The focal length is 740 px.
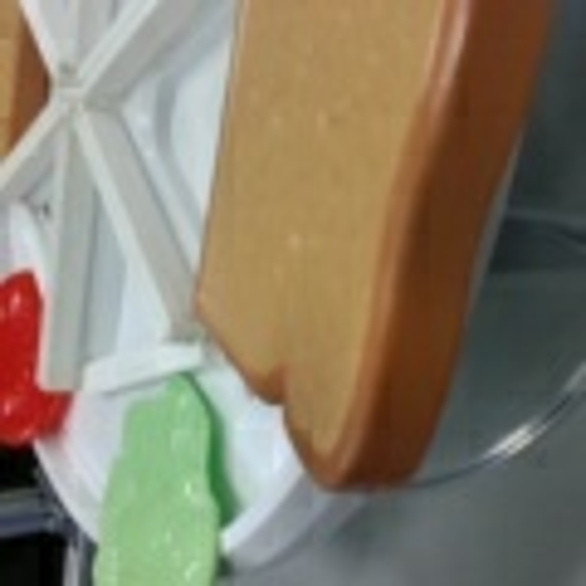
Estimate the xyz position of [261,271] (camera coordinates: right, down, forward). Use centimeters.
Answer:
(-1.0, -0.8, 13.3)

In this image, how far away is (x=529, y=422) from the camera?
21.4cm

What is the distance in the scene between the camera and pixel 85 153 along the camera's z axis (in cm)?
20.2

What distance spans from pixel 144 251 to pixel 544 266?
4.11 inches

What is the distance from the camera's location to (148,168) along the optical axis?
19.8cm

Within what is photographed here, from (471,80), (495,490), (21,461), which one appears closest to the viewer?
(471,80)

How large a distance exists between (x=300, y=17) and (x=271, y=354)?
0.185 feet

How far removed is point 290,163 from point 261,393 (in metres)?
0.04

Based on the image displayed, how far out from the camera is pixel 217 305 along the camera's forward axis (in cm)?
15.4

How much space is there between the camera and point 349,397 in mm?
101

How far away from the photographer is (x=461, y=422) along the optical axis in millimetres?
226

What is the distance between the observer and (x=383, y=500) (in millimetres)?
265

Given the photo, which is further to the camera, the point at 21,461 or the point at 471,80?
the point at 21,461

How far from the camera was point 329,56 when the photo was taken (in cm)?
11.3

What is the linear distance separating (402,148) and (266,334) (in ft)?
0.16

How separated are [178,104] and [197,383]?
7.5cm

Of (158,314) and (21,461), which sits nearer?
(158,314)

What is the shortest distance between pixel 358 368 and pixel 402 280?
1.4 centimetres

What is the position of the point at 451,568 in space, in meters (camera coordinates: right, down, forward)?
(0.044, 0.082, 0.241)

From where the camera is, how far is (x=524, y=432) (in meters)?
0.22

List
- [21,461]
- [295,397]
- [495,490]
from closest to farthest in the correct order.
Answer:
[295,397] < [495,490] < [21,461]

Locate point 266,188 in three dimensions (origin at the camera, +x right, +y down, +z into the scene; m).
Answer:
(-0.009, -0.023, 0.133)

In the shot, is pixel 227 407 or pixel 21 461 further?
pixel 21 461
